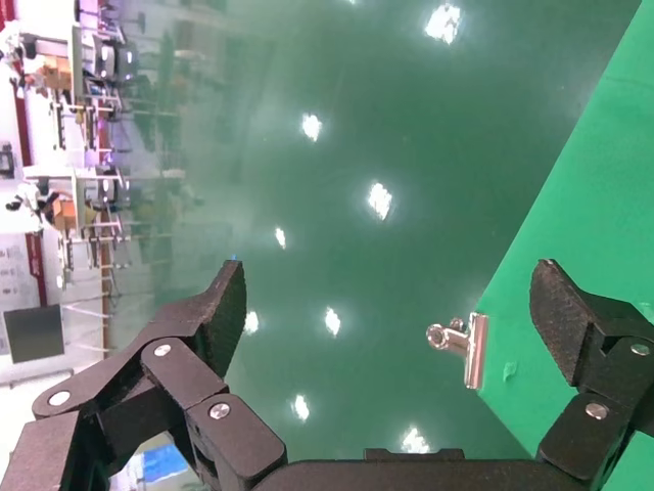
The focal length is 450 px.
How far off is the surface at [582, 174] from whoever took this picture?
~12.8 inches
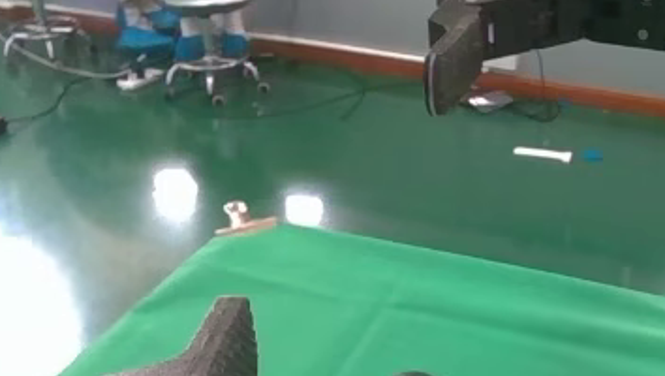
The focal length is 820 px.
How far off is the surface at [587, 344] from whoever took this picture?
~30.8 inches
